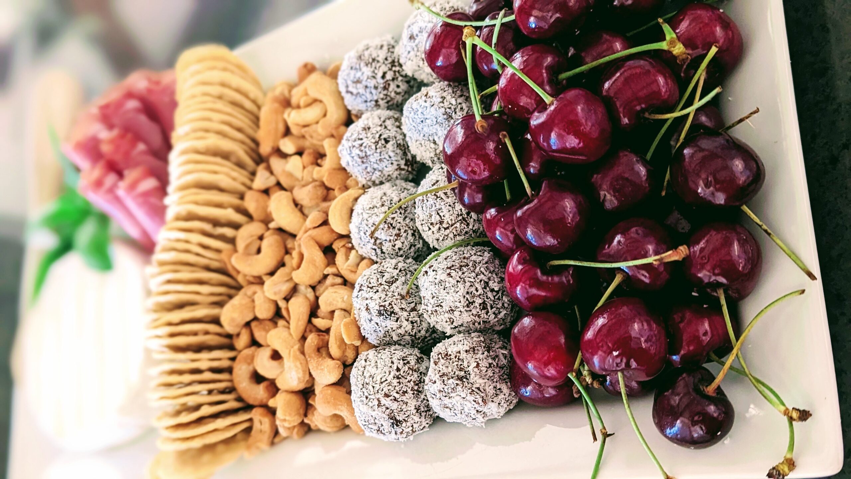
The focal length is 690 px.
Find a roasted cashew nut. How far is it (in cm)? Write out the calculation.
Location: (250, 380)
Edges: (239, 353), (262, 405)
Span in pixels = sqrt((262 - 239)^2 + (405 - 353)^2) = 57 px
Actual span ≈ 2.0 cm
Depth = focal length * actual span / span in pixels = 690 * 2.0 / 57 = 24.2 cm
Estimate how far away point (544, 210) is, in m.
0.168
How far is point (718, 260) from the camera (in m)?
0.162
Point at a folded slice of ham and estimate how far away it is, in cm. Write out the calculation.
Location: (111, 201)
Edges: (87, 170), (151, 250)
Span in pixels = sqrt((151 - 87)^2 + (250 - 170)^2) = 102 px
Actual span ≈ 4.3 cm
Depth = focal length * actual span / span in pixels = 690 * 4.3 / 102 = 29.1 cm
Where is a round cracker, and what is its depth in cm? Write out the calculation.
Location: (194, 412)
Edges: (153, 421), (247, 404)
Span in pixels = sqrt((247 - 153)^2 + (421 - 404)^2) = 96 px
Actual span ≈ 3.2 cm
Depth = focal length * actual span / span in pixels = 690 * 3.2 / 96 = 23.0 cm
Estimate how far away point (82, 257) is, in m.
0.306
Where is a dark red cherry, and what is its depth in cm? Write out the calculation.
Location: (716, 170)
Edges: (670, 165), (764, 176)
Span in pixels = sqrt((764 - 670)^2 + (176 - 165)^2) = 95 px
Actual span ≈ 2.2 cm
Depth = focal length * actual span / span in pixels = 690 * 2.2 / 95 = 16.0 cm
